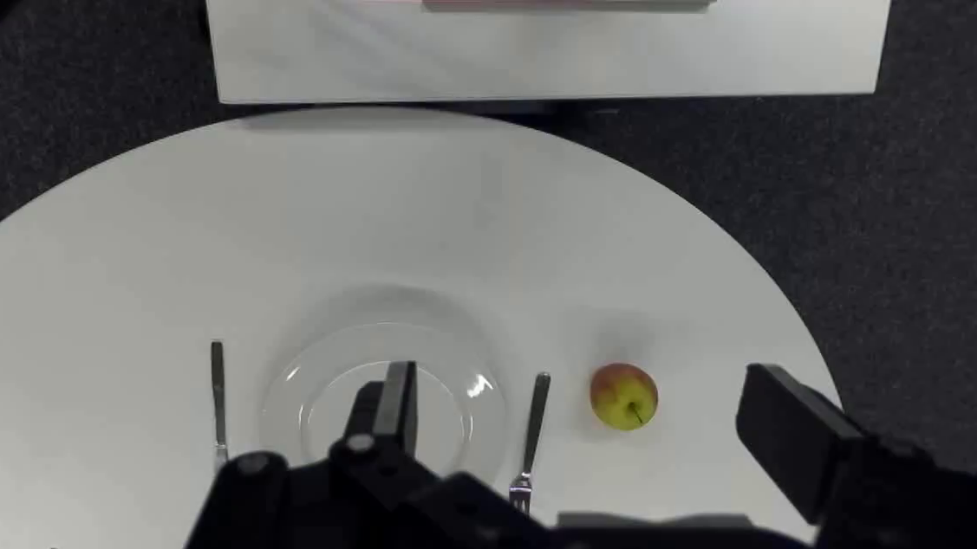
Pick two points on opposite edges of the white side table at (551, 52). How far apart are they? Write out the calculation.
Physical size ≈ 58.6 cm
Edge pixels: (213, 52), (882, 52)
Apparent size = 882 − 213 = 669 px
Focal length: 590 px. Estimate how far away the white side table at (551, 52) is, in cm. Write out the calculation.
Distance = focal length × physical size / apparent size = 590 × 58.6 / 669 = 51.7 cm
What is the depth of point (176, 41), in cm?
115.5
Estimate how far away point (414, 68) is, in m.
0.503
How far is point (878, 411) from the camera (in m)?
1.527
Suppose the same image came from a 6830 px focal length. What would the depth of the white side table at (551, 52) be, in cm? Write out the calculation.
Distance = focal length × physical size / apparent size = 6830 × 58.6 / 669 = 598.3 cm
